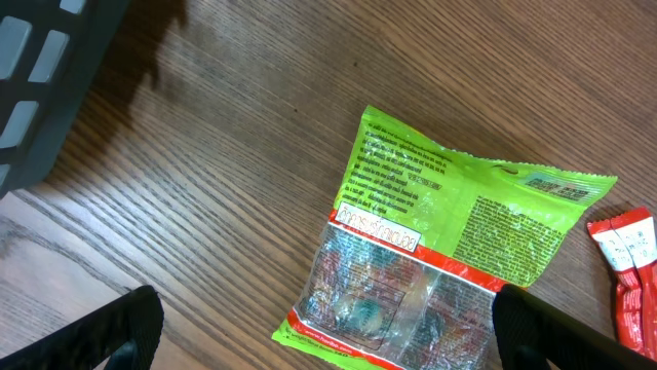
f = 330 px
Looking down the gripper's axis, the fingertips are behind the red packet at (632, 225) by 10.1 cm.
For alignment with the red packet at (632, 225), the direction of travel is right.
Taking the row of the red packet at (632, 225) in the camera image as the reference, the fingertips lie below it.
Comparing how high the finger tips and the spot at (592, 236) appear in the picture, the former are lower.
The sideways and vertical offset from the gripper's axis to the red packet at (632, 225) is 18.7 cm right and 3.9 cm down.
